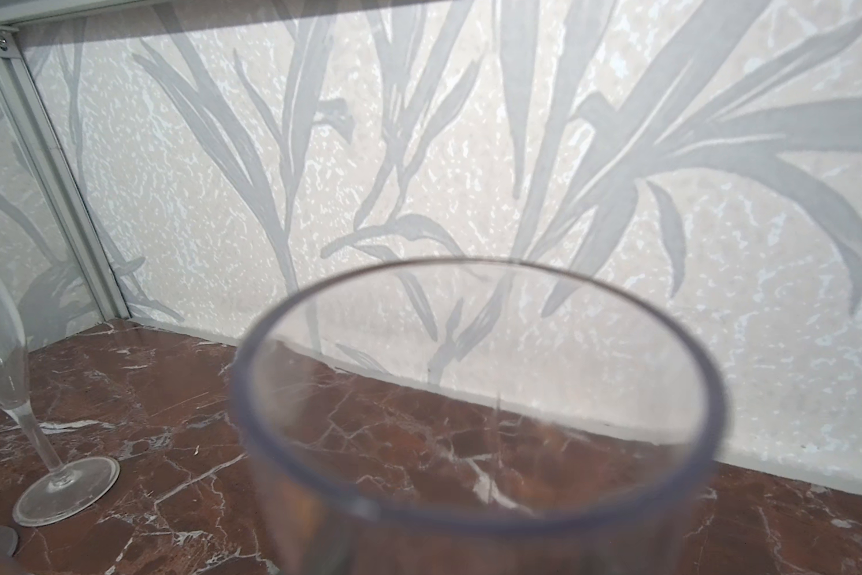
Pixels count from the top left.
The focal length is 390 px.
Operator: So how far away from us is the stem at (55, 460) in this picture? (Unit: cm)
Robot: 32.7 cm
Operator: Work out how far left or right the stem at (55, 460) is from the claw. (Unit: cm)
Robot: left: 33.2 cm
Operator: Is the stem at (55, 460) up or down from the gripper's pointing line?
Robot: down
